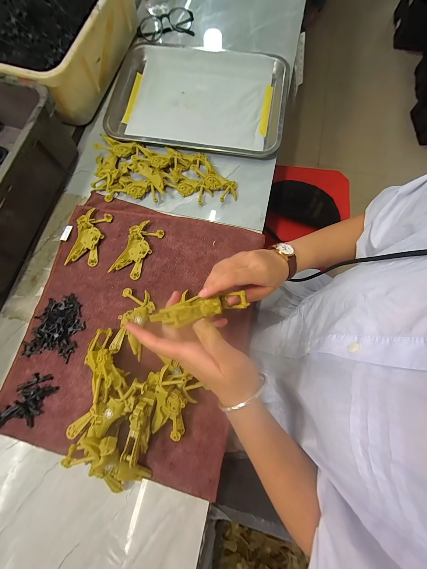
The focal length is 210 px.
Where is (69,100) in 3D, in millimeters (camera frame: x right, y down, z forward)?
(-259, -330, 375)

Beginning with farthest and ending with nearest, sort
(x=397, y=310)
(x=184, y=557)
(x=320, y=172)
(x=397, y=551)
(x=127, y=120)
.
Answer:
1. (x=320, y=172)
2. (x=127, y=120)
3. (x=184, y=557)
4. (x=397, y=310)
5. (x=397, y=551)

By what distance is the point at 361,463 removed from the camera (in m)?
0.166

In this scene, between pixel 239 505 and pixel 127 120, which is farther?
pixel 127 120

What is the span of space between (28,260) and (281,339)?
0.459 metres

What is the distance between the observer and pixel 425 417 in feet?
0.457

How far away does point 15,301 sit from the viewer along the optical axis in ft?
1.143

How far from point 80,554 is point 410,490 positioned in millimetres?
389

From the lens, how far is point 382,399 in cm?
16.5

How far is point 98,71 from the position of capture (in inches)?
16.21

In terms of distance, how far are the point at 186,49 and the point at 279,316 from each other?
0.602 metres

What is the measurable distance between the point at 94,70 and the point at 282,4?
26.00 inches

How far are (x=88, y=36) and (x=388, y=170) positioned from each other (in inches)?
65.65

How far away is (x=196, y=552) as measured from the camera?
0.269 meters

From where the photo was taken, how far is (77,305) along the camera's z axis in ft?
1.102

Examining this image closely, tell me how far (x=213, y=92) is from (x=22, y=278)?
20.58 inches

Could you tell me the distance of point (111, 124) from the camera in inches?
16.20

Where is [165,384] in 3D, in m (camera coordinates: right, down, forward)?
(-0.062, 0.129, 0.270)

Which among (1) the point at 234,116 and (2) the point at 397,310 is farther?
(1) the point at 234,116

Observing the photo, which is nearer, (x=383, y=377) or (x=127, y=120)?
(x=383, y=377)

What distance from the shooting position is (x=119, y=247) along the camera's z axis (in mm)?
362

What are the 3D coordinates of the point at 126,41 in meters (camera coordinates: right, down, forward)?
(-0.190, -0.530, 0.454)

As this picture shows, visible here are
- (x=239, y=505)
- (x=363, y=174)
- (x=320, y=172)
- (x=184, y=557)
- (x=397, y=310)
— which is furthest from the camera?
(x=363, y=174)
